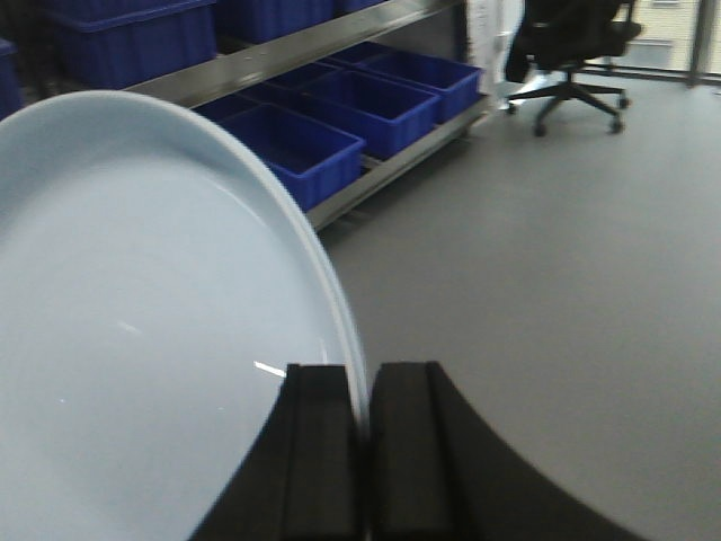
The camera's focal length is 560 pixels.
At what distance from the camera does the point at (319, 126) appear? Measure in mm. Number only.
1995

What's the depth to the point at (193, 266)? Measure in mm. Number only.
176

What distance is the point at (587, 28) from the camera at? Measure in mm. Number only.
2515

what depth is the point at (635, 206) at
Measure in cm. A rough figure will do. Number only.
214

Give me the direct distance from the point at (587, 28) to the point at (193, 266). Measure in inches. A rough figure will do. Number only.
109

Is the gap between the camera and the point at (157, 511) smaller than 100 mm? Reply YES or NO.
NO

